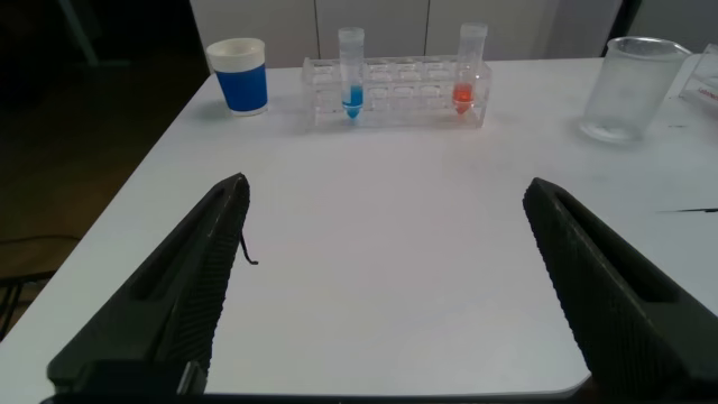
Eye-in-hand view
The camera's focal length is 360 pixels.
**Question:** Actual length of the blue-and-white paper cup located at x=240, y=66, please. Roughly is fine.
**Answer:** 4 in.

